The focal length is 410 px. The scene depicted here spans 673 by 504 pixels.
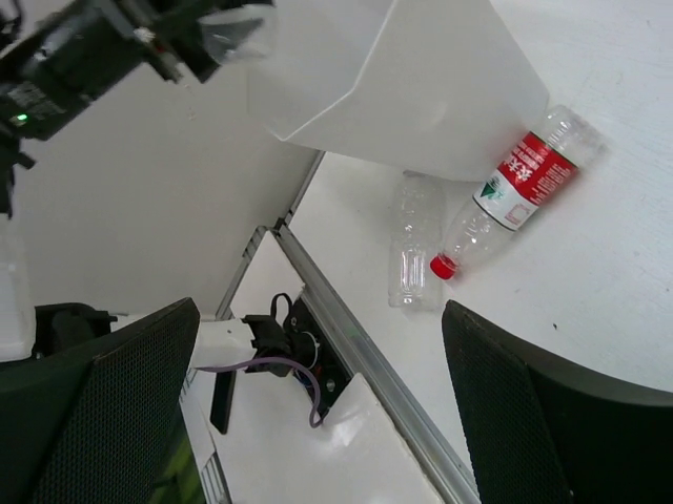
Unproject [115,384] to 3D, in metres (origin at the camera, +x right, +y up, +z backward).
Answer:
(-0.051, -0.029, -0.093)

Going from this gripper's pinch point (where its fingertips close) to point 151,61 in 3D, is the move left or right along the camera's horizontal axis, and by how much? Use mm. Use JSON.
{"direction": "left", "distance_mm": 134}

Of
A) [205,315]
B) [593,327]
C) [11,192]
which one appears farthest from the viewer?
[205,315]

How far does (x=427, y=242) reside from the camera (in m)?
0.56

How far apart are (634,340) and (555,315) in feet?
0.24

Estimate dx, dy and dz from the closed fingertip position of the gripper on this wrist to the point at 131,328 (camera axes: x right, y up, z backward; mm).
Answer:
(-50, -3, 38)

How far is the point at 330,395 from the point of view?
683 mm

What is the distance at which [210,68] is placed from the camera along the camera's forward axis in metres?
0.36

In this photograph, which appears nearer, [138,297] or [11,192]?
[11,192]

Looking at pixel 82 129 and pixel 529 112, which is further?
pixel 82 129

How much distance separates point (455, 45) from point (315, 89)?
0.18m

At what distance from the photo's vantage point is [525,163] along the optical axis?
421 mm

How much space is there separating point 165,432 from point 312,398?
0.62 metres

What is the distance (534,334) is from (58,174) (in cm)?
72.6

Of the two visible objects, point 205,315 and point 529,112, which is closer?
point 529,112

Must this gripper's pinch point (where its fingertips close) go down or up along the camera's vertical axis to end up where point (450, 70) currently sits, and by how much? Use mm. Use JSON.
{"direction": "up", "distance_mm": 170}

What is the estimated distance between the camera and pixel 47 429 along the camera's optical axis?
0.236 feet

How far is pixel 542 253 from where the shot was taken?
0.46 meters

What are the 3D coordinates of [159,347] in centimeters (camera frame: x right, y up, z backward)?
(-5.0, -2.5, -11.6)

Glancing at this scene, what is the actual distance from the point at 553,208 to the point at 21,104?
1.636ft

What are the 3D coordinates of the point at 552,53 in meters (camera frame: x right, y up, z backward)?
(0.251, 0.239, -0.473)

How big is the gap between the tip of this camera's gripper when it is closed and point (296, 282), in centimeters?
65.2

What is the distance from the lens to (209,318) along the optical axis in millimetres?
1033

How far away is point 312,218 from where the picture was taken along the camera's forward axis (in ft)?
2.59

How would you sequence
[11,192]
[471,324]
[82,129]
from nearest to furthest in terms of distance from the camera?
1. [471,324]
2. [11,192]
3. [82,129]

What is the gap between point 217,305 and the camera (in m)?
1.02

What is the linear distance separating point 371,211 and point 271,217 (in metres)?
0.33
